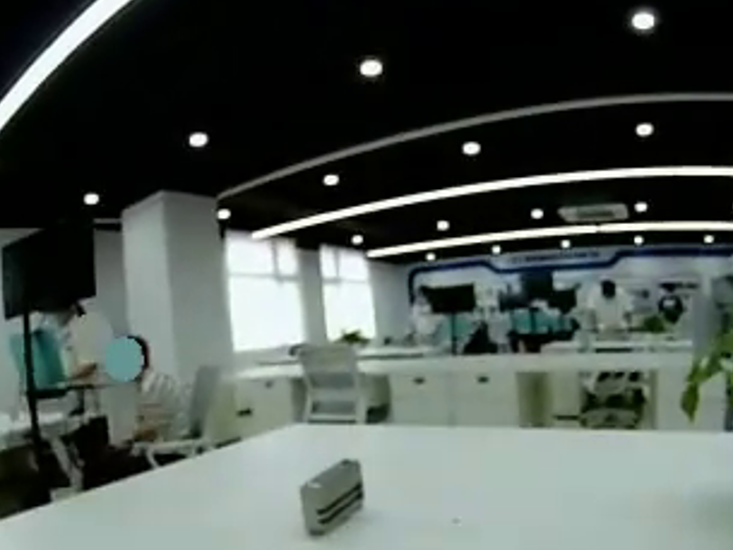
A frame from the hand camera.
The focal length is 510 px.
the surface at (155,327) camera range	160.1 inches
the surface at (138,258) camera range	166.0 inches
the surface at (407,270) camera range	234.9 inches
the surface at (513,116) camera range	145.2 inches
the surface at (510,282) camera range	213.2 inches
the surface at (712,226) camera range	175.9 inches
